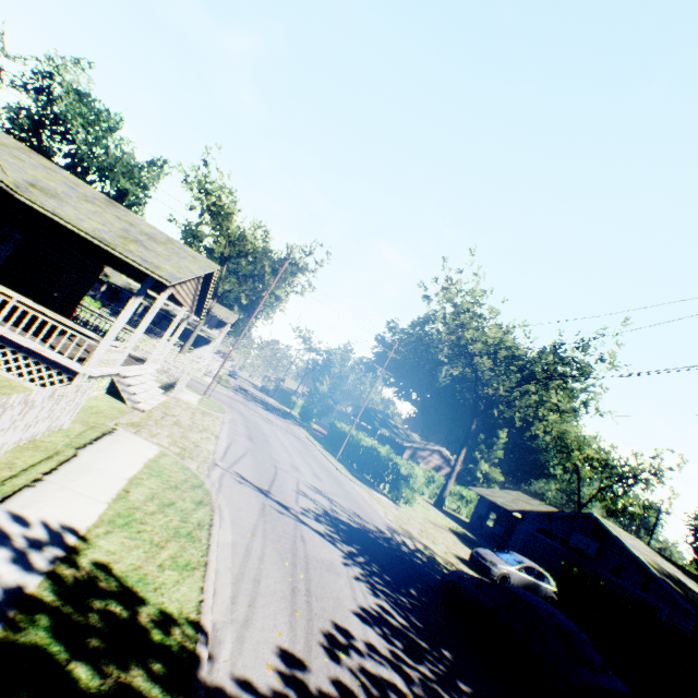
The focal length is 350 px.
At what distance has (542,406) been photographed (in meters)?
37.0

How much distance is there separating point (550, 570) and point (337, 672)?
23.8 metres

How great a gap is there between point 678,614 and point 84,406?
27082 millimetres

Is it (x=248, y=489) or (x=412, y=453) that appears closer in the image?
(x=248, y=489)

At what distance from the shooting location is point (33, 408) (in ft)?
20.4

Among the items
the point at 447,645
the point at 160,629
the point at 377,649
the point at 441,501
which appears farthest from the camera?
the point at 441,501

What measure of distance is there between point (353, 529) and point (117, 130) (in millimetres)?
85816

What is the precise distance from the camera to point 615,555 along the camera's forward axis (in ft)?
66.1

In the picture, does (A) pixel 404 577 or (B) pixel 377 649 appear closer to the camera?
(B) pixel 377 649

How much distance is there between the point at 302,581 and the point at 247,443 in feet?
36.4

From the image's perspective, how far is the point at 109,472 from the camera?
732 cm

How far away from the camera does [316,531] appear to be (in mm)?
10750

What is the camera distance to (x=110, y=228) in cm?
1137

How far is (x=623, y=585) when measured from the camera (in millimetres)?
19188

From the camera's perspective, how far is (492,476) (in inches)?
2621

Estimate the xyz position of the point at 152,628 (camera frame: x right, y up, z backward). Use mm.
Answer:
(-2380, -3382, -4219)

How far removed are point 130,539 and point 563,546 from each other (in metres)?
26.4

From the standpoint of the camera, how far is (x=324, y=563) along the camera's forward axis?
8.88 meters

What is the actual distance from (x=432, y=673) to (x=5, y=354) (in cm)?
1482

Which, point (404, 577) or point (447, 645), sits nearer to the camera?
point (447, 645)

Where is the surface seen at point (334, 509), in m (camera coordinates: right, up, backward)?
(-0.60, -6.60, -14.31)

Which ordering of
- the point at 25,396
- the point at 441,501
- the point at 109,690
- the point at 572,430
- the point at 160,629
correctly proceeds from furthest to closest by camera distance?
the point at 572,430
the point at 441,501
the point at 25,396
the point at 160,629
the point at 109,690

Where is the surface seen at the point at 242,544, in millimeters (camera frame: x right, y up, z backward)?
(-2318, -4268, -7609)
